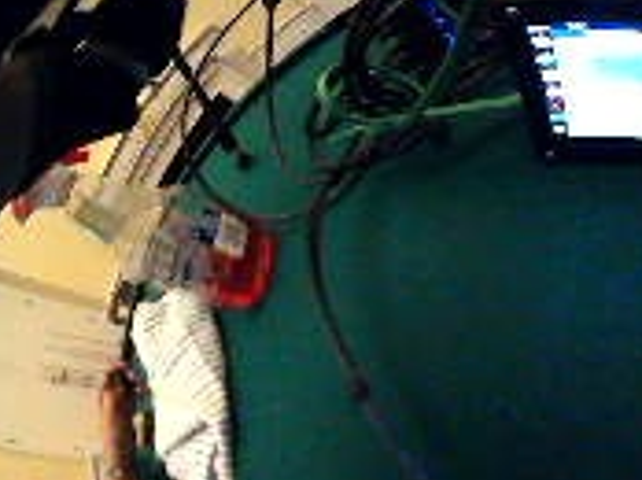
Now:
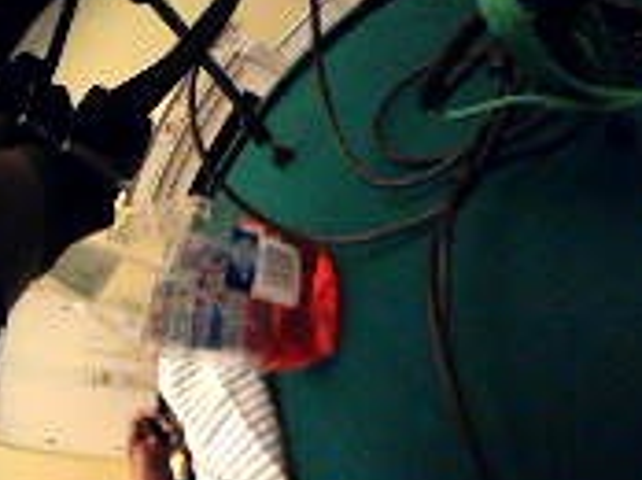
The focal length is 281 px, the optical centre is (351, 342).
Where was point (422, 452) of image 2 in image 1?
[313, 345]
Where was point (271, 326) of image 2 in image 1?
[224, 274]
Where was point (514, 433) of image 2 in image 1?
[361, 318]
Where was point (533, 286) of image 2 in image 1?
[377, 235]
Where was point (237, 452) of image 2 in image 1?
[190, 376]
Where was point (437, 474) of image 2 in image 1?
[320, 356]
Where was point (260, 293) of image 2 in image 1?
[219, 247]
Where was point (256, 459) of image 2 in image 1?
[204, 379]
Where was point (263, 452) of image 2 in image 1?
[210, 373]
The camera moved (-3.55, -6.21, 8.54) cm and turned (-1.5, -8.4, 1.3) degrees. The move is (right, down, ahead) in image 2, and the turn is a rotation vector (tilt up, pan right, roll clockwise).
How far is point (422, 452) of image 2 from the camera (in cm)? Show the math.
Match in image 1: (313, 345)
Lens distortion: too large to triangulate
Estimated depth ≈ 14.1 cm
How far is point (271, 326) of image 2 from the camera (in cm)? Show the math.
Match in image 1: (224, 274)
Lens distortion: too large to triangulate
Estimated depth ≈ 17.3 cm
